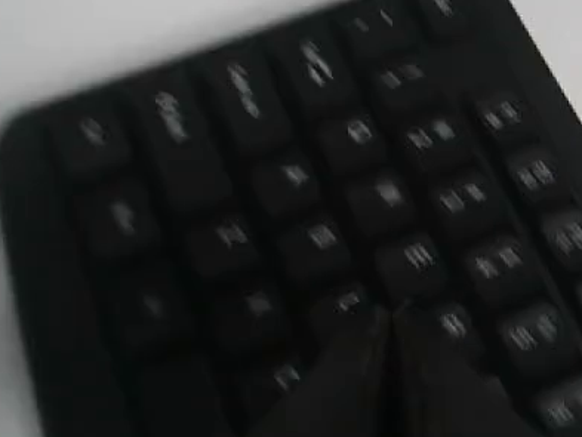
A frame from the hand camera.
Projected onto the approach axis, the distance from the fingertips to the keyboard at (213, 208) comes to 2.4in.
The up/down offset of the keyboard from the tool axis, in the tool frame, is 0.4in up.
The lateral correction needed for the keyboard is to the left.
